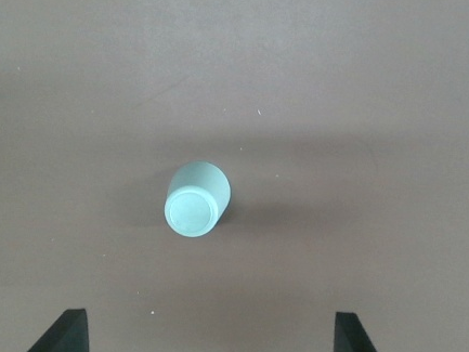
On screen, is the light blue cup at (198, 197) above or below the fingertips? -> above
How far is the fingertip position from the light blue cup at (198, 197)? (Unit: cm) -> 27.0 cm
